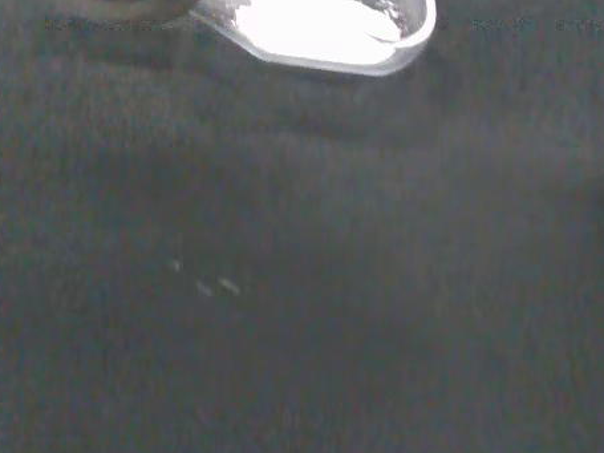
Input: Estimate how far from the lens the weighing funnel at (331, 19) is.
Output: 22.7 cm
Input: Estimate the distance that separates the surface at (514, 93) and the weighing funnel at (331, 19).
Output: 5.7 cm
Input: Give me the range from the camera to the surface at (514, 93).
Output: 23.0 cm
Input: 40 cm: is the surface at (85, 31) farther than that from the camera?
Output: no
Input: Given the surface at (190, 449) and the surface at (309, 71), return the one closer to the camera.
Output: the surface at (190, 449)
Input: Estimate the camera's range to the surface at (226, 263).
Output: 20.5 cm
